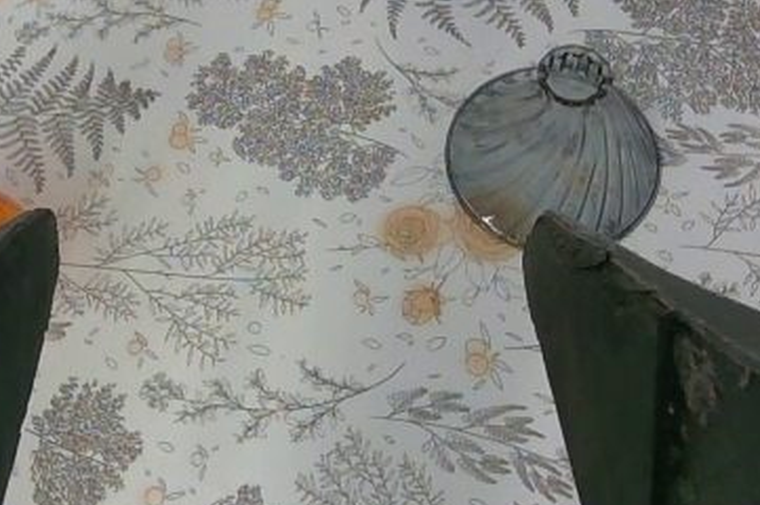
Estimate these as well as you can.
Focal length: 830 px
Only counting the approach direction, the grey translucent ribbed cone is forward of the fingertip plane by 6.3 in.
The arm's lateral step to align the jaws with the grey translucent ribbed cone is 4.7 in right.
